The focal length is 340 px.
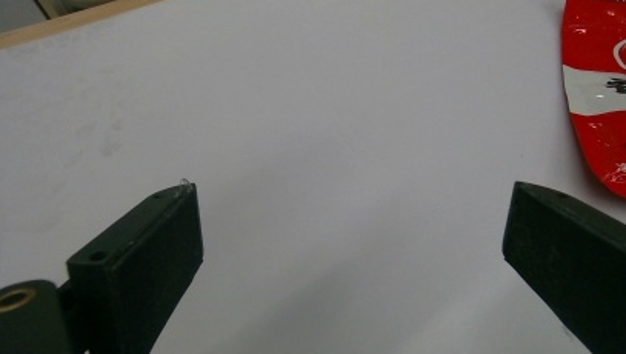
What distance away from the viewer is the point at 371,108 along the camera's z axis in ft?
0.733

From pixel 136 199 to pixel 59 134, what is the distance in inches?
3.51

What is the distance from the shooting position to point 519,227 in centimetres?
8.9

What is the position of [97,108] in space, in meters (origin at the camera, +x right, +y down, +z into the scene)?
(-0.153, -0.049, 0.238)

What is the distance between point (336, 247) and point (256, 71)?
157 mm

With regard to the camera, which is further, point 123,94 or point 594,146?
point 123,94

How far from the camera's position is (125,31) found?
303 millimetres

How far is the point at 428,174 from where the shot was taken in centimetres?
18.7

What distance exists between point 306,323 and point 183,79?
201mm

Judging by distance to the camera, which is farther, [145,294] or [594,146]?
[594,146]

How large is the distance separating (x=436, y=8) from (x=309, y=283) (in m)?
0.274

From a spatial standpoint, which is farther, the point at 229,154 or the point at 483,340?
the point at 229,154

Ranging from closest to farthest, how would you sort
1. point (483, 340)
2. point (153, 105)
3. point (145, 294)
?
1. point (145, 294)
2. point (483, 340)
3. point (153, 105)

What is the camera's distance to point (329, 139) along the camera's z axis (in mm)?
208

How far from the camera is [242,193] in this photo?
0.187 m

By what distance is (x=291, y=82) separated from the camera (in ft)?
0.803

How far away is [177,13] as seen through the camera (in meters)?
0.319

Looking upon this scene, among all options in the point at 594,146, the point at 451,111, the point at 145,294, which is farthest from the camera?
the point at 451,111

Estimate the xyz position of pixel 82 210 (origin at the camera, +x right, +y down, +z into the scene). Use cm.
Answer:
(-12.8, 1.8, 18.5)

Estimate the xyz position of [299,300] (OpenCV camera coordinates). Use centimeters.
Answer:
(-0.6, 5.5, 14.9)

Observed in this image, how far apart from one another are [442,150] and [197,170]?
0.478 ft

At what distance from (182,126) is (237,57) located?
8.3 centimetres

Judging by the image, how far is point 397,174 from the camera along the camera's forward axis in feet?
0.618
